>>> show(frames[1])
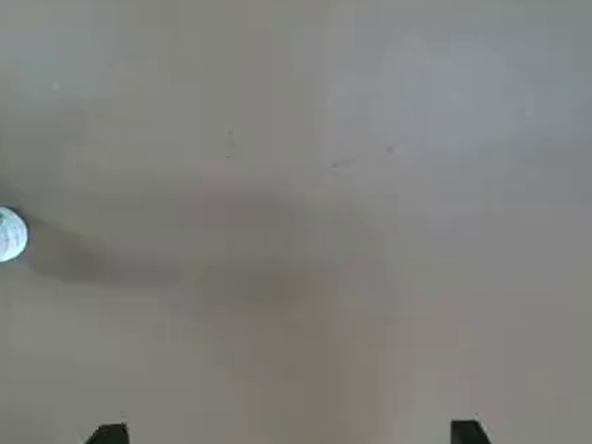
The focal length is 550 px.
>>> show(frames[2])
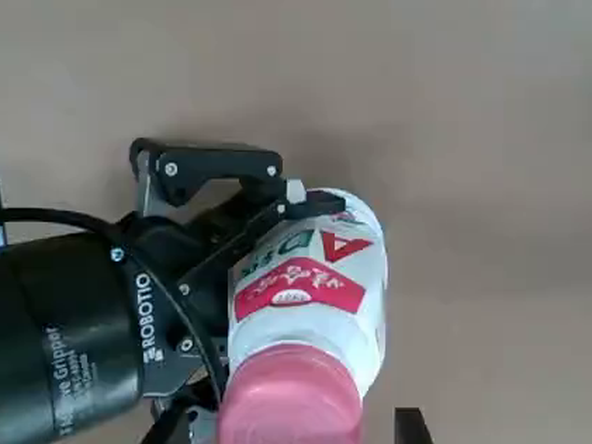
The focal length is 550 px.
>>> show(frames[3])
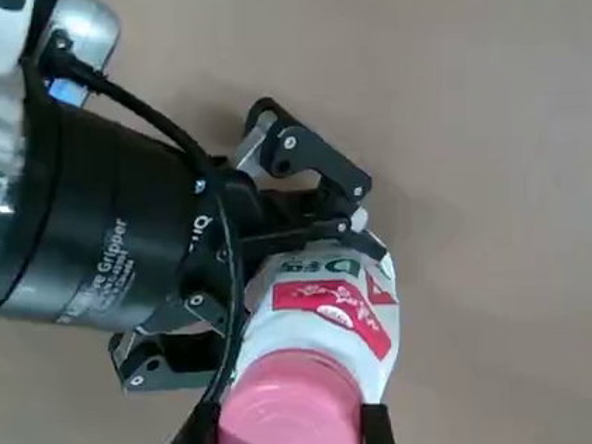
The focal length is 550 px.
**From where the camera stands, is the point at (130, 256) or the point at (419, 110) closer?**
the point at (130, 256)

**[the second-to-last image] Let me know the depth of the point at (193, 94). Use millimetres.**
323 mm

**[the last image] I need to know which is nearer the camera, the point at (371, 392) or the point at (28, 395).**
the point at (371, 392)

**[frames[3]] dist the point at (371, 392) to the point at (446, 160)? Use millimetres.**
187 mm

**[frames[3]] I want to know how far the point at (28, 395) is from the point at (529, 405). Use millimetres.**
332 mm

